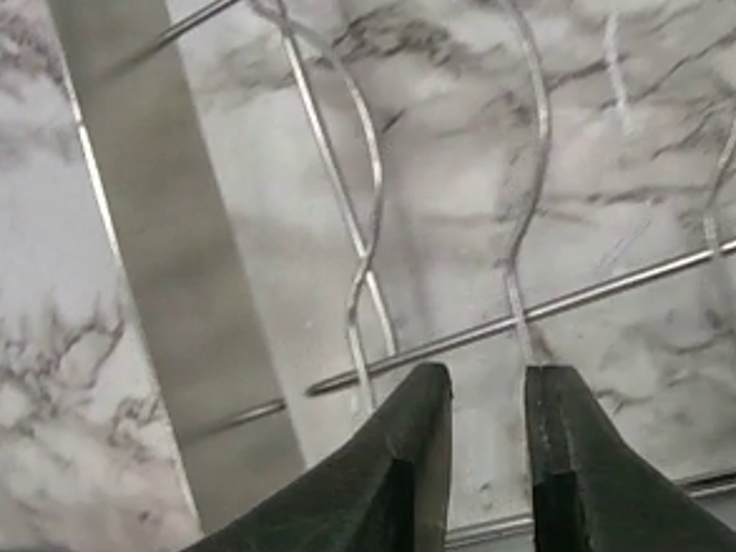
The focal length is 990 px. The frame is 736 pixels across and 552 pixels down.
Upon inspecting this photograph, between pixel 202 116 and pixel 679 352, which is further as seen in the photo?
pixel 202 116

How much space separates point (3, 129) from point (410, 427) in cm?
24.0

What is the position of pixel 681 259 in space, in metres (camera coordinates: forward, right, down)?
(0.189, 0.062, -0.003)

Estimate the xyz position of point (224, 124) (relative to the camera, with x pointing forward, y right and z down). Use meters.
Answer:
(0.262, -0.036, -0.039)

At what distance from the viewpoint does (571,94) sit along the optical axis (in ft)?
0.67

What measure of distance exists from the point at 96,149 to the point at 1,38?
0.06m

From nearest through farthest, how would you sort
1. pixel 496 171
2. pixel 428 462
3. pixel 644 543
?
pixel 644 543 → pixel 428 462 → pixel 496 171

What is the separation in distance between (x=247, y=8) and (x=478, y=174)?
0.08 meters

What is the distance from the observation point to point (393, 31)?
230mm

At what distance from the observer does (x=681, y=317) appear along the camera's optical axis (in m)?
0.19

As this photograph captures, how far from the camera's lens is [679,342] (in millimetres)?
190

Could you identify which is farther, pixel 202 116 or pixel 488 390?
pixel 202 116

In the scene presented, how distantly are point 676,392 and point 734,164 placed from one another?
0.153 feet

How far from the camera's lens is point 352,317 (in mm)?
238

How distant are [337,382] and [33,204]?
121mm

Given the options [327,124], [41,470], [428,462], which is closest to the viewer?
[428,462]

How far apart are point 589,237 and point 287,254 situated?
0.267 feet

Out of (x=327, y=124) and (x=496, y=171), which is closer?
(x=496, y=171)

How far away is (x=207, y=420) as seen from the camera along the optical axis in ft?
0.88

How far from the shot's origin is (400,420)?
119mm

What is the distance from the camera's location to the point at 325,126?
9.54 inches

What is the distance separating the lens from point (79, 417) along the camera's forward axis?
11.76 inches

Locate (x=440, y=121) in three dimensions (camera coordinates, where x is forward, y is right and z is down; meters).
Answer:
(0.222, 0.017, -0.035)
